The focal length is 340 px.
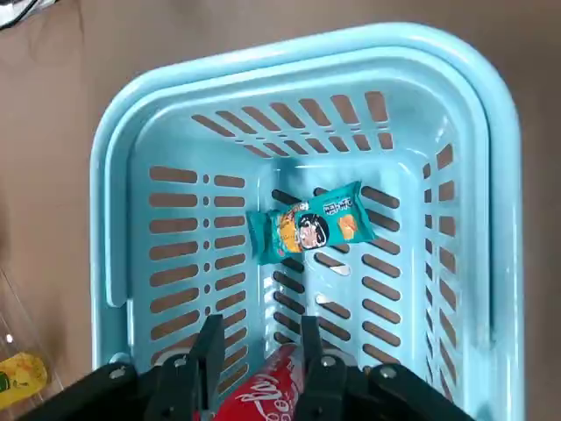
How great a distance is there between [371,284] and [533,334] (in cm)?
13.7

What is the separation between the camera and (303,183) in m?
0.35

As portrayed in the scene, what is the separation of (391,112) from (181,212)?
16.9 cm

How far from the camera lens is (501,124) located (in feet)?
0.45

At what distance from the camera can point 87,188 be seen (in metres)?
0.47

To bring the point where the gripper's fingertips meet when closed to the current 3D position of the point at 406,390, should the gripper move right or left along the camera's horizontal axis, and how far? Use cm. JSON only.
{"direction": "right", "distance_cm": 4.3}

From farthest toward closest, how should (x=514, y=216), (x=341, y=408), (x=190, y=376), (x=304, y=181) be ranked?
(x=304, y=181)
(x=514, y=216)
(x=190, y=376)
(x=341, y=408)

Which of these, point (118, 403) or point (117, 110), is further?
point (117, 110)

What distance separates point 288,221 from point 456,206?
0.18m

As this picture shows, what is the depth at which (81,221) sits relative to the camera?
474 millimetres

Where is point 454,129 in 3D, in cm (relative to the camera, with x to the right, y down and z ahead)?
(7.9, -3.8, 15.4)

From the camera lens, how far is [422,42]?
0.14m

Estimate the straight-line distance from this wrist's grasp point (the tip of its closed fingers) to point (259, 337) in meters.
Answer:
0.23

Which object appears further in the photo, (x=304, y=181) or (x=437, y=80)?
(x=304, y=181)

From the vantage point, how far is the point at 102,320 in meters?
0.22

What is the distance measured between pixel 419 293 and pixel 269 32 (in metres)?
0.31

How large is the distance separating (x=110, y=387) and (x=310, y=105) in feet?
0.56

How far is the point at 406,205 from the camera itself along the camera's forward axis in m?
0.31

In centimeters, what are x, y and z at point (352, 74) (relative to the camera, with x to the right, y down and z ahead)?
(3.6, -6.9, 16.9)

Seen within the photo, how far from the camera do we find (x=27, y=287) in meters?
0.52

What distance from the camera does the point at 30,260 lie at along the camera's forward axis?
51.4cm

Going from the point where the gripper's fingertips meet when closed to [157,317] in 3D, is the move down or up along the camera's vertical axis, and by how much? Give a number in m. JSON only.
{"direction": "down", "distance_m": 0.023}

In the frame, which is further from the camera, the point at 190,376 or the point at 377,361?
the point at 377,361

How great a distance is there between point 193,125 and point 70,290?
385 millimetres

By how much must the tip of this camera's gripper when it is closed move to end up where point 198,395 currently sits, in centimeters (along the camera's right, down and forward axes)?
(-1.8, 0.4, -4.8)

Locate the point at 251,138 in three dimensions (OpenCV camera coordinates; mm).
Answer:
(-25, -61, 279)

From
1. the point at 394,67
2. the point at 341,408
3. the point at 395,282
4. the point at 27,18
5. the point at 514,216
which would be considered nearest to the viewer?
the point at 341,408
